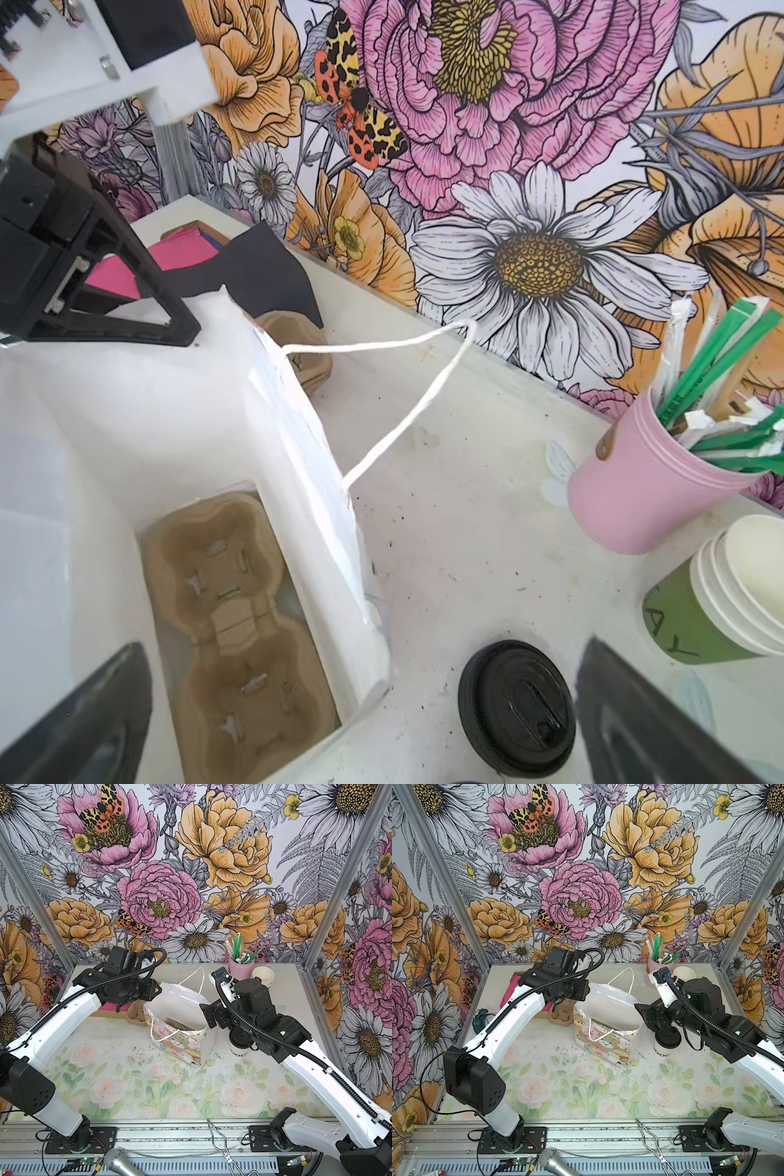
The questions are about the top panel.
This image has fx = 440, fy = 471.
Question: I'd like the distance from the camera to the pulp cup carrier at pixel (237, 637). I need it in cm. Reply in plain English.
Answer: It's 33.7 centimetres away.

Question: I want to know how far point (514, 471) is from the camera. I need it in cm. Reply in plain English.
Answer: The depth is 51.8 centimetres.

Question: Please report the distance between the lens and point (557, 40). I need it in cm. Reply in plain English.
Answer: The camera is 42.8 centimetres from point (557, 40).

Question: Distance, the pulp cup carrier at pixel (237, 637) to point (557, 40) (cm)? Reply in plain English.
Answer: Roughly 56.4 centimetres in a straight line.

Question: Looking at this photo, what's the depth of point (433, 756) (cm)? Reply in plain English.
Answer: Its depth is about 34.1 centimetres.

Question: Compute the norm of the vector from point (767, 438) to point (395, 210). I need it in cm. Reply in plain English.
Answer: My estimate is 47.1 centimetres.

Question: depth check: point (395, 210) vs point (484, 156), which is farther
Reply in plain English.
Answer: Point (395, 210) sits farther back.

